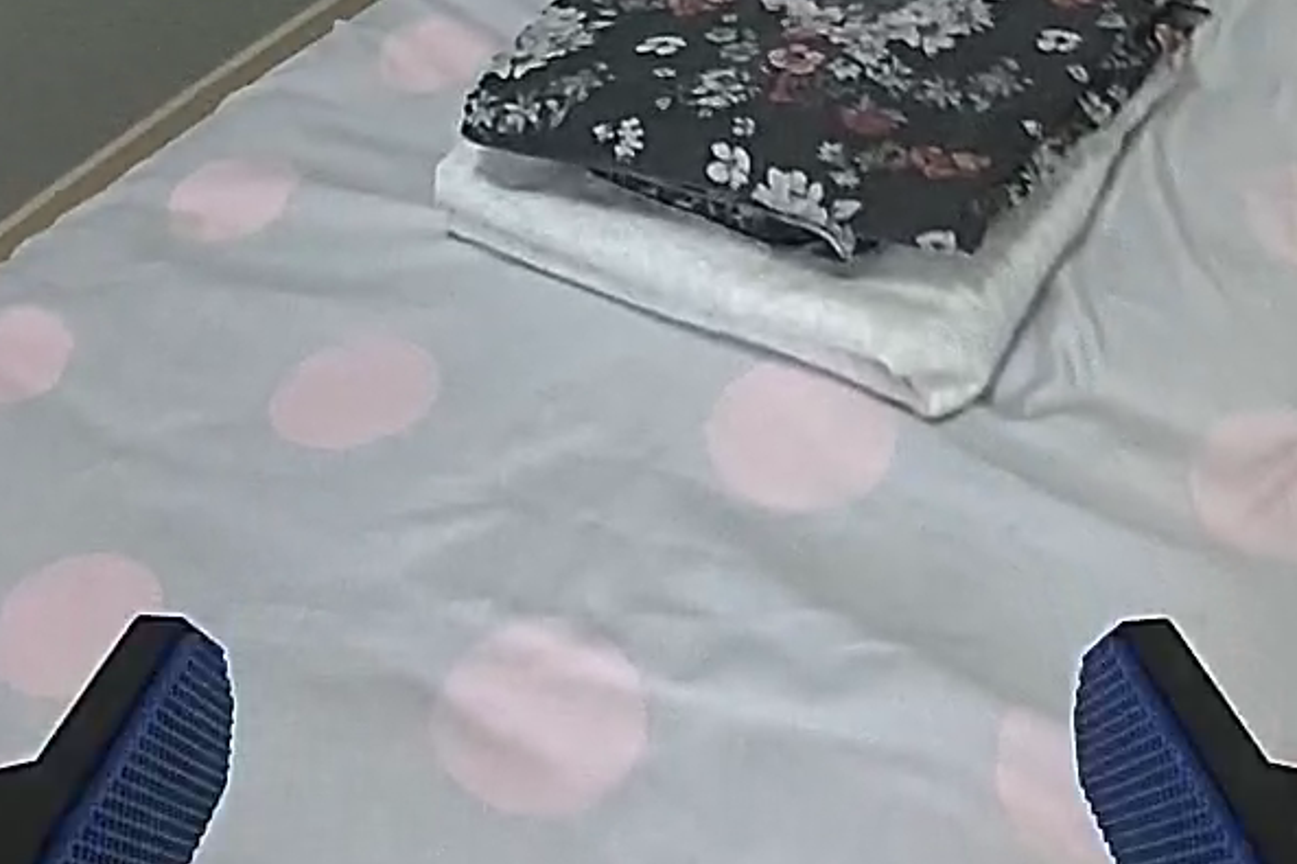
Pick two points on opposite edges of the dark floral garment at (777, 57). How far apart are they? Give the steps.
Actual size ≈ 27.1 cm
Endpoints: (533, 20), (1119, 109)
Size in pixels = √((1119 − 533)² + (109 − 20)²) = 593 px
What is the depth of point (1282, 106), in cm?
60.9
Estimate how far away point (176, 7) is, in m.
1.609
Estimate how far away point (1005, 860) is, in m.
0.357
